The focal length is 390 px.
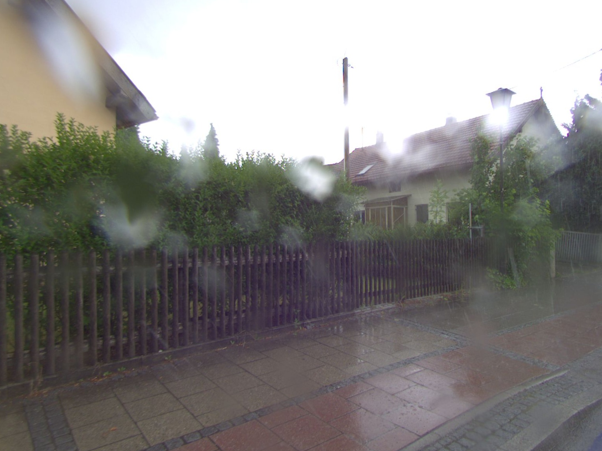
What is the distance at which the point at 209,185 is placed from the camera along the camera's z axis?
4556mm

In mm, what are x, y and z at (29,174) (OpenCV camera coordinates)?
(-2330, -426, 3433)

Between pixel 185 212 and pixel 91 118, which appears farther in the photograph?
pixel 91 118

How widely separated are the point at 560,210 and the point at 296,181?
12405 millimetres

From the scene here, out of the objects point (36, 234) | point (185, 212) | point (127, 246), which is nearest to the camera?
point (36, 234)

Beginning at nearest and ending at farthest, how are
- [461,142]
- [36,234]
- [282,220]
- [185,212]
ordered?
[36,234], [185,212], [282,220], [461,142]

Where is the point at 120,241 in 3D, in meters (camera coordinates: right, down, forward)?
(-1.79, 0.15, 3.97)

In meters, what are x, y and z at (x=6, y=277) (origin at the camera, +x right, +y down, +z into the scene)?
(-2.33, 0.39, 3.18)

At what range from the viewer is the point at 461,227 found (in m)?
9.49

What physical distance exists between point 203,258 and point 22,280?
1.57 meters

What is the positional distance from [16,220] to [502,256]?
8.49 metres

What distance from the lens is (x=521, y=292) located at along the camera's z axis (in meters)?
8.16

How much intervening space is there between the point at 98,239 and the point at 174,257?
0.79 m

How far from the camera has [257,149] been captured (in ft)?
17.0

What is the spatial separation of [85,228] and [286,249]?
2216mm

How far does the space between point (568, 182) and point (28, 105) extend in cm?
1539

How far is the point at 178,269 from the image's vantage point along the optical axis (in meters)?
4.16

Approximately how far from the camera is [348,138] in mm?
10357

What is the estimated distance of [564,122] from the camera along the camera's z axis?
14.3m

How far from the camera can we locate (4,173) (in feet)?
11.4

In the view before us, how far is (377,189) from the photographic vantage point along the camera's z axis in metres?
22.4

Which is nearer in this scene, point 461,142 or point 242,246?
point 242,246

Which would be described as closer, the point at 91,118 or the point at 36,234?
the point at 36,234
